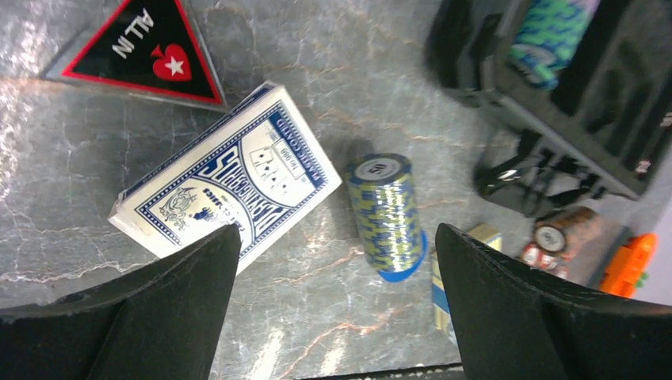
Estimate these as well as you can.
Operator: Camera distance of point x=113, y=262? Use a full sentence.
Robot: Point x=113, y=262 is at a depth of 6 inches.
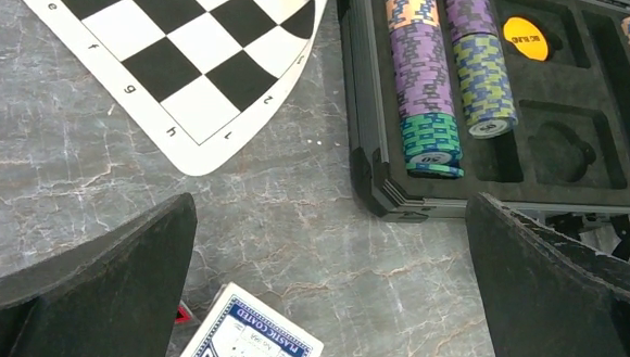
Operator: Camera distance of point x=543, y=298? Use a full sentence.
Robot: Point x=543, y=298 is at a depth of 4 inches.
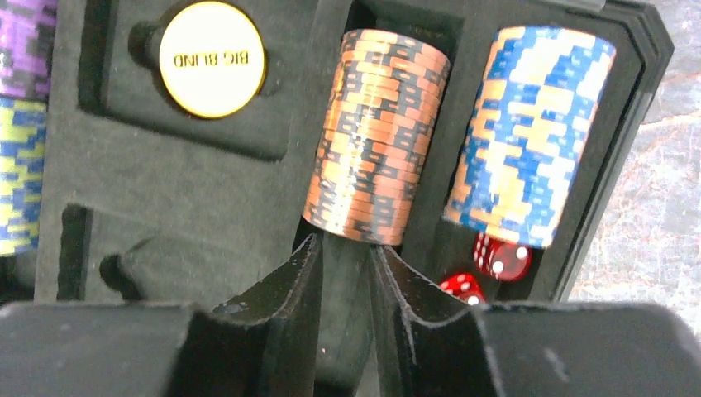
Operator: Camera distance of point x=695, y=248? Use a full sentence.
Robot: Point x=695, y=248 is at a depth of 7 inches.
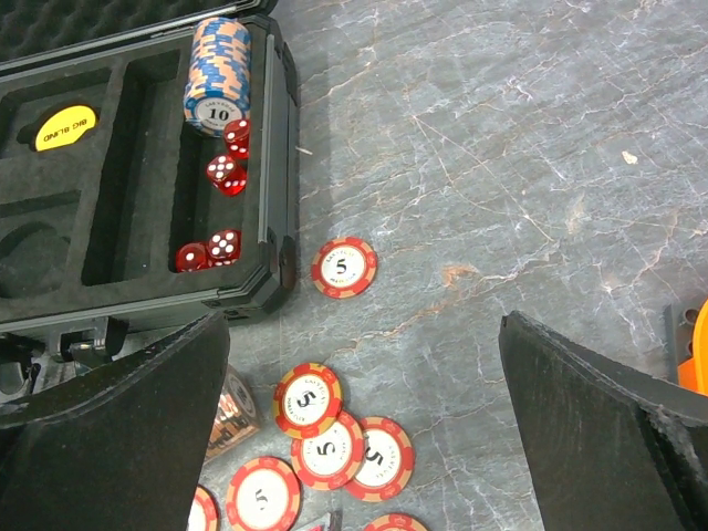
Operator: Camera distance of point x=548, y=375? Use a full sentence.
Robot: Point x=548, y=375 is at a depth of 4 inches.
